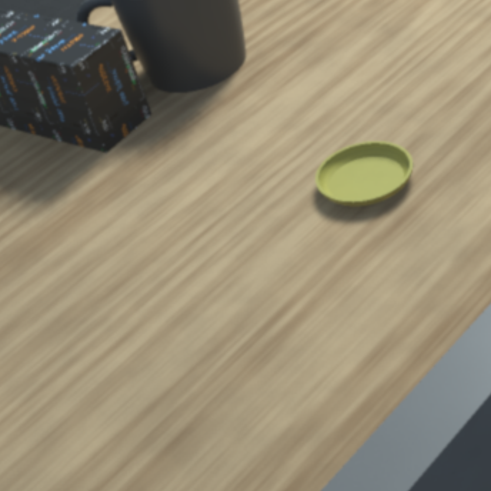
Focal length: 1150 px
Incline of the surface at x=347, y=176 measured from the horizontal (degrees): 0 deg
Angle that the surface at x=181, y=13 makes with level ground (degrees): 87 deg
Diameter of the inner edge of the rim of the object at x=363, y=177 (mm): 60 mm
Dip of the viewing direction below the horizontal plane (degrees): 37 deg
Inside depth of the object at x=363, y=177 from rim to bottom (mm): 8 mm
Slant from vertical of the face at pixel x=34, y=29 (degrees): 90 deg
